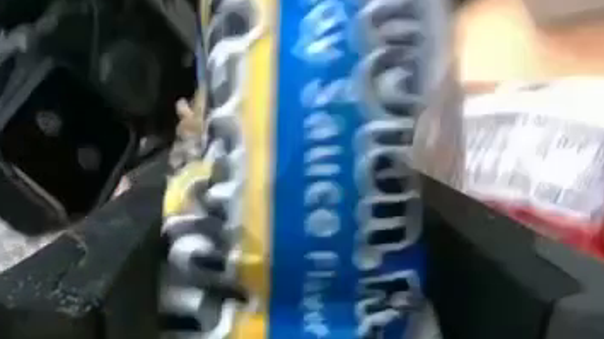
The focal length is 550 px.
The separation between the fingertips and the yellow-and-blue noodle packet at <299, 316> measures 4 centimetres.
